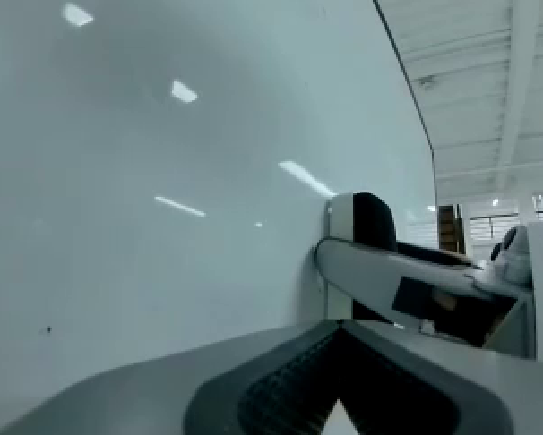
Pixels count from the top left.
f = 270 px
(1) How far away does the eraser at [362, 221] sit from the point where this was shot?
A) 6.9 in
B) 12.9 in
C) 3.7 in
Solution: A)
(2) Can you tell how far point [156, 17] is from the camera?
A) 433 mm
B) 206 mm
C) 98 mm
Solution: C)
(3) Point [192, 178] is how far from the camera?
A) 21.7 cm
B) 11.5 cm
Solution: B)
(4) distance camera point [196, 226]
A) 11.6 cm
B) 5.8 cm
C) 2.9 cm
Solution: A)
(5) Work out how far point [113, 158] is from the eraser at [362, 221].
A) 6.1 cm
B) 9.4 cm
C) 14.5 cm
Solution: C)
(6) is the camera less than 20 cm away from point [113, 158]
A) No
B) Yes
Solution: B)
